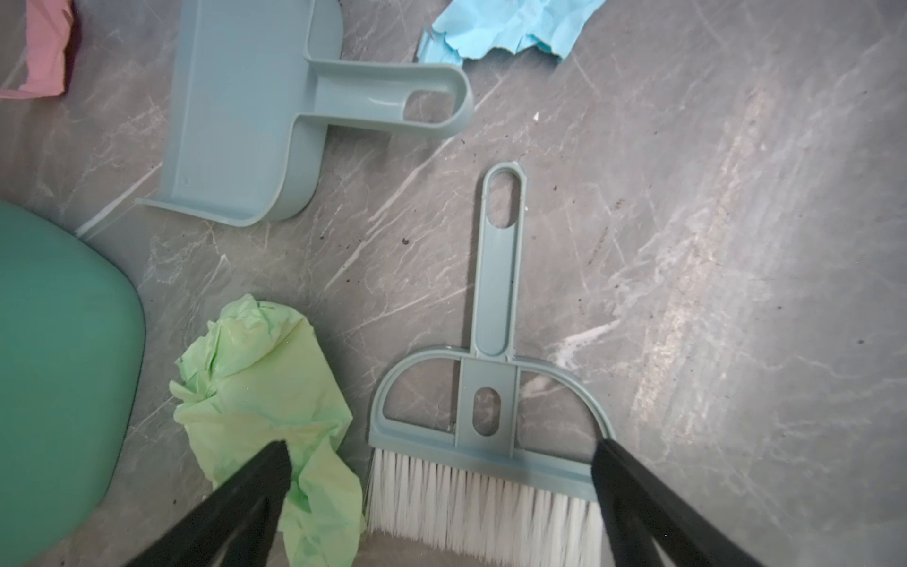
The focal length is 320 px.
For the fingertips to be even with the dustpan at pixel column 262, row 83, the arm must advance 13.2 centimetres.
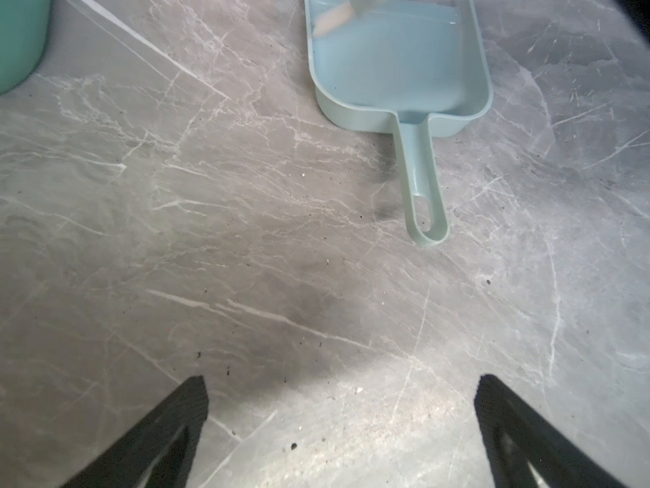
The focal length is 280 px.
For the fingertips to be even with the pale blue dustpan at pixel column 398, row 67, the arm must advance 17.1 centimetres.
